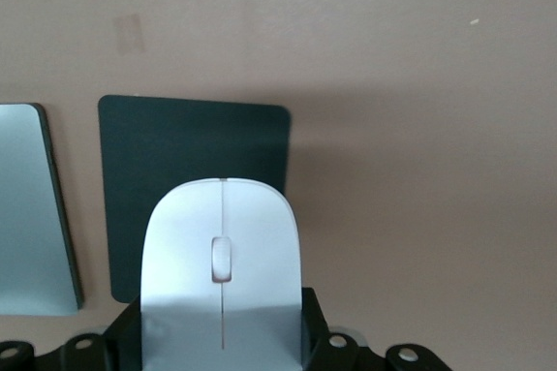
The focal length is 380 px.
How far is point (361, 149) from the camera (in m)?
0.312
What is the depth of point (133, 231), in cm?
34.8
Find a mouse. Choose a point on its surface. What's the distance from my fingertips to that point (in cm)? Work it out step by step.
Where the fingertips would meet: at (226, 305), depth: about 16.4 cm
Mouse: at (220, 299), depth: about 13.6 cm
Forward = object depth - fingertip depth = 13.6 - 16.4 = -2.8 cm
Right of the fingertips: about 0.0 cm
Down from the fingertips: about -1.3 cm
Total distance = sqrt(forward^2 + right^2 + down^2) = sqrt((-2.8)^2 + 0.0^2 + (-1.3)^2) = 3.1 cm
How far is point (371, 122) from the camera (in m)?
0.305
